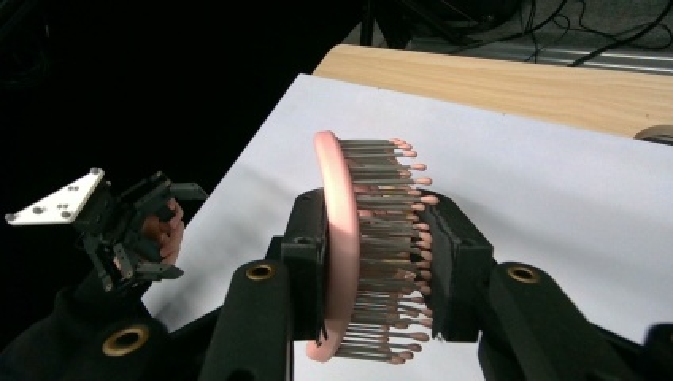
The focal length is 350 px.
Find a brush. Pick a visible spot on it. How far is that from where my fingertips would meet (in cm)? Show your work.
Where the fingertips would meet: pixel (363, 210), depth ~ 11.2 cm
Brush: pixel (380, 237), depth ~ 9.3 cm
Ahead = object depth - fingertip depth = 9.3 - 11.2 = -1.9 cm
Right of the fingertips ~ 0.3 cm
Down from the fingertips ~ 0.6 cm
Total distance = sqrt(ahead**2 + right**2 + down**2) = sqrt((-1.9)**2 + 0.3**2 + 0.6**2) = 2.0 cm
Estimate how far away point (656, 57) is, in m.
1.09
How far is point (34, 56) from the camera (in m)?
0.83
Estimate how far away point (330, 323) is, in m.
0.09
